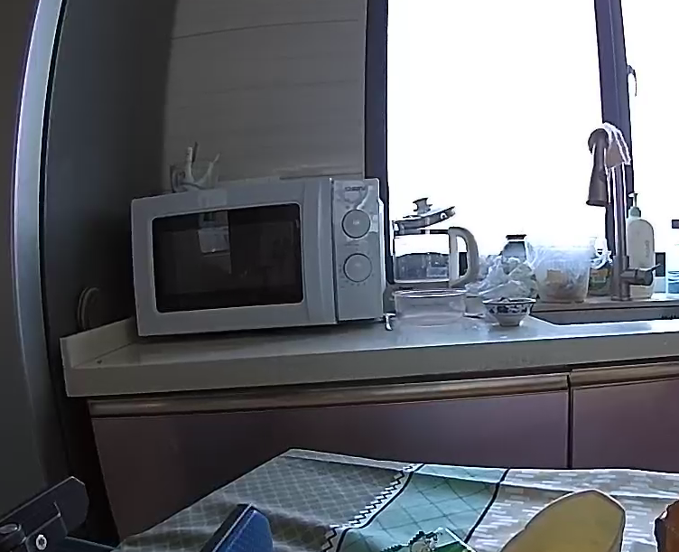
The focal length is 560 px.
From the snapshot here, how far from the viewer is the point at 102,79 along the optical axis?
939 mm

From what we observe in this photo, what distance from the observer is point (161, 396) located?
0.761m

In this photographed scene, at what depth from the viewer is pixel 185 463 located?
757 millimetres

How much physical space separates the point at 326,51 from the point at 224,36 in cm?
26.8

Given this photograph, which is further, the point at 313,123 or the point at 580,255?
the point at 313,123

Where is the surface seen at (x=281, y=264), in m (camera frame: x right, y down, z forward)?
(-0.099, -0.021, 0.940)

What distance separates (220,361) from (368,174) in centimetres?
75.5

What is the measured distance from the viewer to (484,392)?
73.6 cm

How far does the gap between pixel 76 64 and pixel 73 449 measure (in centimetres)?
60.6

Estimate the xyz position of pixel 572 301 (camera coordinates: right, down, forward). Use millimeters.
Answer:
(535, 52, 1200)

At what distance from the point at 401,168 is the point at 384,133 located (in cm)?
10.4

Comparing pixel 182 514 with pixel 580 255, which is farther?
pixel 580 255

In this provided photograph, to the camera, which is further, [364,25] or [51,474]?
[364,25]

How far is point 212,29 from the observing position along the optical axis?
1.312 meters

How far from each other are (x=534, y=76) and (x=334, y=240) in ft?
2.859

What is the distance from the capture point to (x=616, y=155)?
1078 millimetres

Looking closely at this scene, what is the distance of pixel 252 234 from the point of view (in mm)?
945

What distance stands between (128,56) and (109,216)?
0.345 metres

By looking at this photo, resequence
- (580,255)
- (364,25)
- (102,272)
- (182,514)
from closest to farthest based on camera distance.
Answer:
(182,514) < (102,272) < (580,255) < (364,25)

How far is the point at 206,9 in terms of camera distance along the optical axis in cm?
131.0

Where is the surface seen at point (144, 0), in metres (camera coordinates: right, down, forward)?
(-0.472, -0.615, 1.090)

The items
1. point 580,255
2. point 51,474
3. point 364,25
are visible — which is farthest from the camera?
point 364,25

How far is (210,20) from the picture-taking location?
131.1 cm
